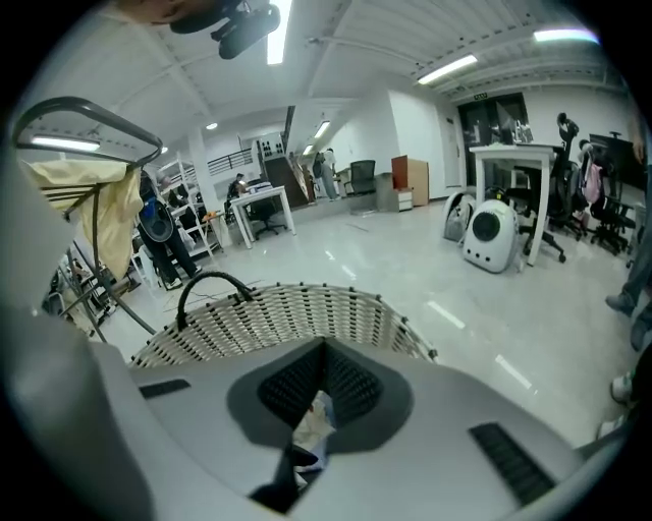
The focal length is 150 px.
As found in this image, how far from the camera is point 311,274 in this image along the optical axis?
1133 millimetres

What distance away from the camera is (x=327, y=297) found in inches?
9.32

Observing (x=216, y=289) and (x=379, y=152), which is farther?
(x=379, y=152)

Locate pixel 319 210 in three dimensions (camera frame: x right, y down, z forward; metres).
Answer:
(-0.225, -1.207, 3.395)

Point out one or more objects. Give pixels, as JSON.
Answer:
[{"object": "cream cloth", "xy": [118, 215]}]

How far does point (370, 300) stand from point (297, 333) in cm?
16.6

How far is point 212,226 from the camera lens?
2.573m

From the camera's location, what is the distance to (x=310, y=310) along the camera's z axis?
0.839 feet

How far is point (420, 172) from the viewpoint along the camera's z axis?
2.468 m

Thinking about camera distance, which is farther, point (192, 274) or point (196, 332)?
point (192, 274)

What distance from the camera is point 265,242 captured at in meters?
2.374

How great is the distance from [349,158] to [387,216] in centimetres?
288.7

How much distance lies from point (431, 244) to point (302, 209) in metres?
2.781

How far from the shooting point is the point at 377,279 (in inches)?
35.46

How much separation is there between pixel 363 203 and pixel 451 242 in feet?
9.129

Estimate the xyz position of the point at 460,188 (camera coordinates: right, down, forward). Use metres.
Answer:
(3.650, -2.057, 3.227)

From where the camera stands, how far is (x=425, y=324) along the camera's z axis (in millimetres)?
543

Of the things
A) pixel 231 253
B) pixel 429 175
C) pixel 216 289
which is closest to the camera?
pixel 216 289
